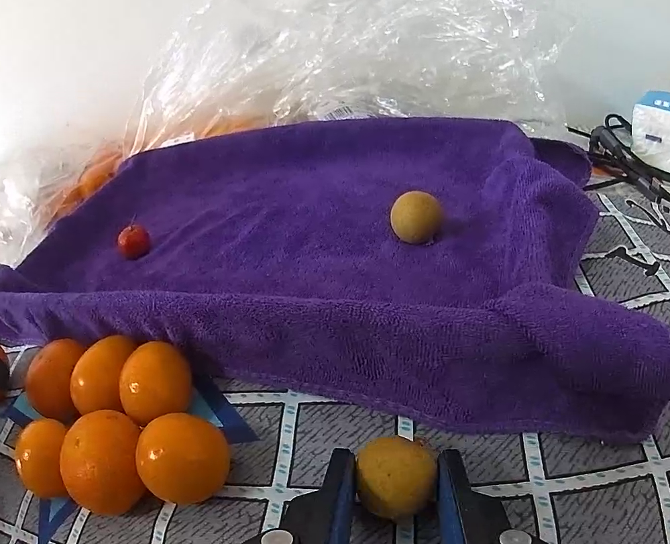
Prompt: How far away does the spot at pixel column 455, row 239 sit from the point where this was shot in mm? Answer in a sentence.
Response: The z-distance from the camera to the spot at pixel column 455, row 239 is 207 mm.

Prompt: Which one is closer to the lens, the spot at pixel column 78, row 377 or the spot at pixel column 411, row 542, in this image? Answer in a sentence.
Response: When the spot at pixel column 78, row 377 and the spot at pixel column 411, row 542 are compared by distance to the camera, the closer is the spot at pixel column 411, row 542.

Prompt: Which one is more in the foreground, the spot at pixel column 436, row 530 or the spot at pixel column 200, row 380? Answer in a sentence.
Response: Of the spot at pixel column 436, row 530 and the spot at pixel column 200, row 380, the one in front from the camera's view is the spot at pixel column 436, row 530.

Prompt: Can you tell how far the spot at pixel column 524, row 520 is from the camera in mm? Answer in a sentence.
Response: The spot at pixel column 524, row 520 is at a depth of 94 mm.

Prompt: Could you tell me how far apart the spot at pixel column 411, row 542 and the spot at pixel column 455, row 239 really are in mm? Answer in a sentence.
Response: Taking depth into account, the spot at pixel column 411, row 542 and the spot at pixel column 455, row 239 are 150 mm apart.

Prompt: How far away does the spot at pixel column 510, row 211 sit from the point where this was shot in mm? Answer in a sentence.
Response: The camera sees the spot at pixel column 510, row 211 at a depth of 186 mm.

